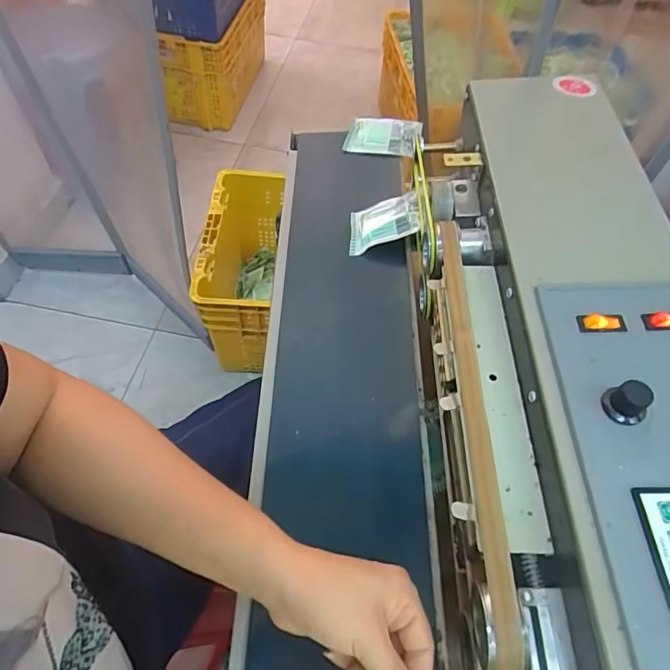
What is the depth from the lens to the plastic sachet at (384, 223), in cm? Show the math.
Opposite edges: (350, 236), (418, 209)
Physical span across the view ≈ 8.3 cm
Span in the image = sqrt((418 - 350)^2 + (236 - 209)^2) = 73 px
Focal length ≈ 470 px
Distance = focal length * physical span / span in the image = 470 * 8.3 / 73 = 53.4 cm
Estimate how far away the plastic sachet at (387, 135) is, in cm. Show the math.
Opposite edges: (347, 134), (420, 140)
Physical span across the view ≈ 10.1 cm
Span in the image = sqrt((420 - 347)^2 + (140 - 134)^2) = 73 px
Distance = focal length * physical span / span in the image = 470 * 10.1 / 73 = 65.0 cm
